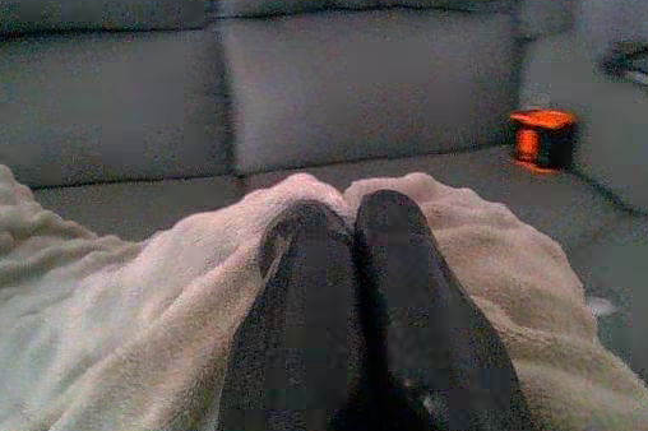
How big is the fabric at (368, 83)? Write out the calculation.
True size ≈ 53.8 cm
Edges: (232, 97), (511, 69)
Size in pixels = sqrt((511 - 232)^2 + (97 - 69)^2) = 280 px
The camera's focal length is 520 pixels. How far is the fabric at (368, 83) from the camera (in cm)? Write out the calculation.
Distance = focal length * true size / size in pixels = 520 * 53.8 / 280 = 99.9 cm
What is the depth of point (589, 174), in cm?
87.3
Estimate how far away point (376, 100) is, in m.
0.937
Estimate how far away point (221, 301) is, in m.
0.099
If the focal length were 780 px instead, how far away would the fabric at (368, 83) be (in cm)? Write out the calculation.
Distance = focal length * true size / size in pixels = 780 * 53.8 / 280 = 149.9 cm
